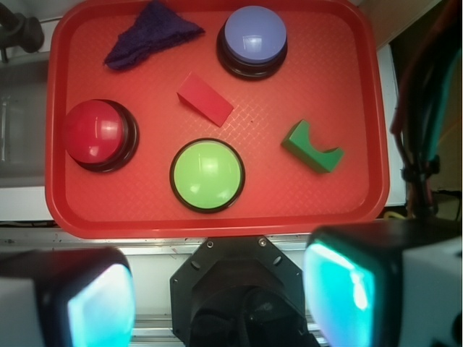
Q: Which direction, right or left, would a robot push the red tray near [362, 109] to get it to the red wedge?
A: left
Q: Considering only the image's vertical axis, to reach the green button, which way does the red tray near [362, 109] need to move?
A: down
Q: Would the robot find the green button too wide for its fingers, which open to 5 inches? Answer yes or no.
A: no
Q: To head to the green button, should the red wedge move down or up in the image?
A: down
Q: quick one: does the red tray near [362, 109] move right or left to get to the green button?
A: left
